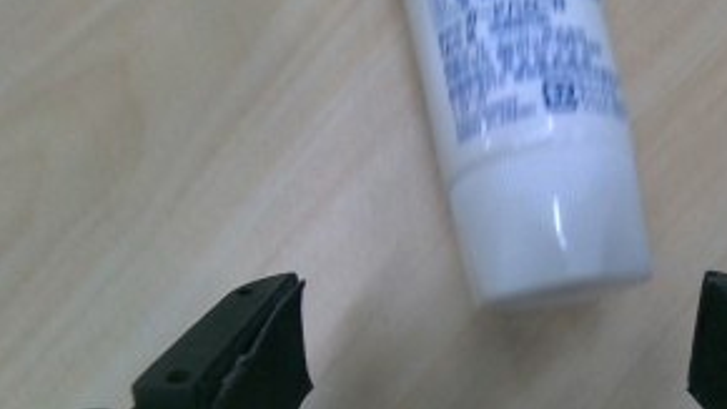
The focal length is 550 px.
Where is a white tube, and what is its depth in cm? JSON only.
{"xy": [507, 26], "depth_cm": 10.2}
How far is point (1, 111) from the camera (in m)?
0.132
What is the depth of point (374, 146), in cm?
13.7
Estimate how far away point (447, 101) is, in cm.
10.8
